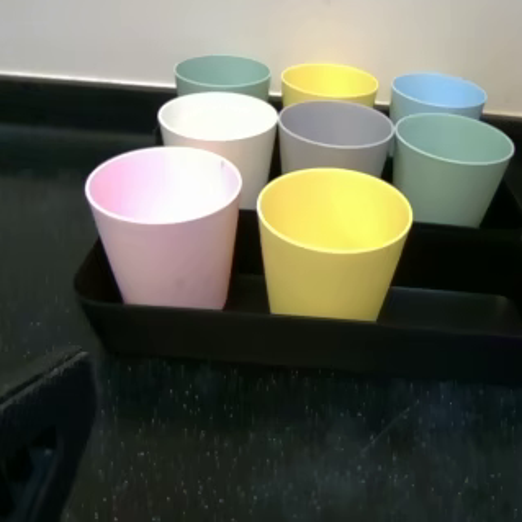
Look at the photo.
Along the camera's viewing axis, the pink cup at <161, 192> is 11.6 in out.
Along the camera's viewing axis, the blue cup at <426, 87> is 16.8 in out.
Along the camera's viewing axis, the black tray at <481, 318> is 13.0 in out.
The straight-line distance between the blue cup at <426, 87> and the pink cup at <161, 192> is 9.3 in.
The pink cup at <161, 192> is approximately 2.6 in in width.
